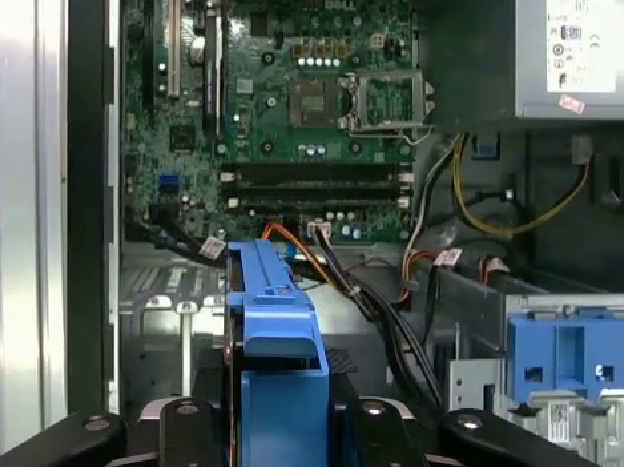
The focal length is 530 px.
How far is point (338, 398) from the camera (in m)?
0.13
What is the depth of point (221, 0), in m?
0.39
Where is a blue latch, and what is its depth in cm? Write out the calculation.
Pixel: (590, 351)
Edges: (577, 314), (580, 394)
Size in the image = √((580 − 577)² + (394 − 314)²) = 80 px
Actual size ≈ 4.5 cm
Depth = focal length × actual size ÷ size in the image = 530 × 4.5 ÷ 80 = 29.8 cm
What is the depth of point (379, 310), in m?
0.39
